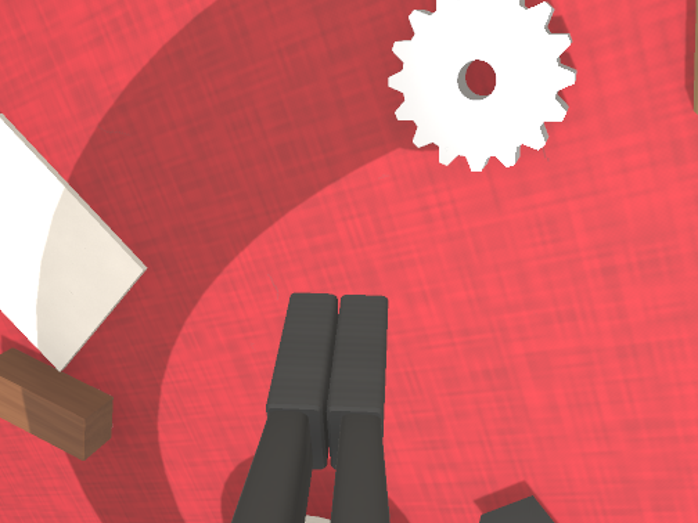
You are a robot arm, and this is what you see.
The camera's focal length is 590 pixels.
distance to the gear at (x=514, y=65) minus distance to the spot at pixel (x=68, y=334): -0.14 m.
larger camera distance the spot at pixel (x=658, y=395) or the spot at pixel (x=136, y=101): The spot at pixel (x=136, y=101).
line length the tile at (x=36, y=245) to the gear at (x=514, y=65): 0.25 m.
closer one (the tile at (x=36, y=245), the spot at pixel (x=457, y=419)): The spot at pixel (x=457, y=419).
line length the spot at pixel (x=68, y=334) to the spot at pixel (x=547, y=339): 0.24 m.
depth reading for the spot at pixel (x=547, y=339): 0.22 m.
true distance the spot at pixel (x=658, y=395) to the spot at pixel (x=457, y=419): 0.08 m.
